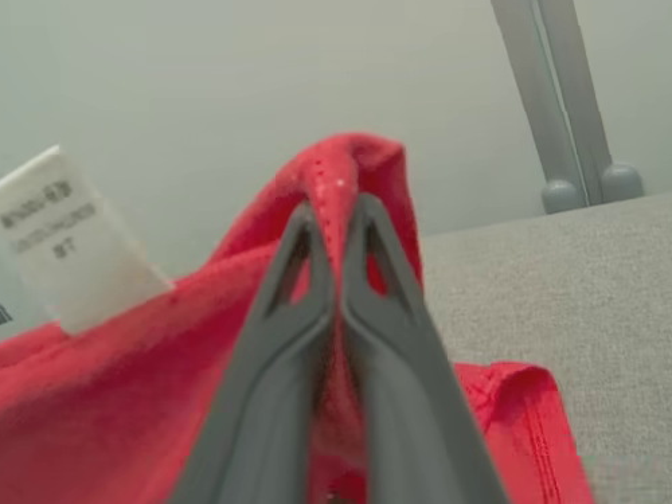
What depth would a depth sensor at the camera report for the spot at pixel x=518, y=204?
It's 785 mm away.
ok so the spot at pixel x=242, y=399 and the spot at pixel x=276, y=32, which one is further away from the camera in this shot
The spot at pixel x=276, y=32 is further.
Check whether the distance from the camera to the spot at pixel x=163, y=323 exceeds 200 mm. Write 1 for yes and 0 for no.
0
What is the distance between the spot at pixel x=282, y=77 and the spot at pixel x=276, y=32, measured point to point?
It's about 54 mm.
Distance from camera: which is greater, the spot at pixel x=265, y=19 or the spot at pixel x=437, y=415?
Probably the spot at pixel x=265, y=19.
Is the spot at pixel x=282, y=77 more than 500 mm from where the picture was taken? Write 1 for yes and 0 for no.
1
